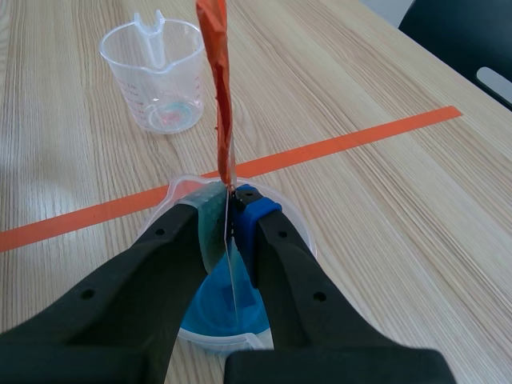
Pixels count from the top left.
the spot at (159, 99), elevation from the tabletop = 0.055 m
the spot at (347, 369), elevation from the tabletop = 0.189 m
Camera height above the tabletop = 0.239 m
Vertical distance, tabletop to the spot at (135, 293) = 0.167 m
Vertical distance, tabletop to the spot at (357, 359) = 0.188 m
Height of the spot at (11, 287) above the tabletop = 0.000 m
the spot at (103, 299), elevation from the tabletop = 0.174 m
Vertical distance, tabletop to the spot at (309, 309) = 0.174 m
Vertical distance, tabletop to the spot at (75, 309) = 0.176 m
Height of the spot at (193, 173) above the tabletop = 0.000 m
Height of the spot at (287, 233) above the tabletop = 0.158 m
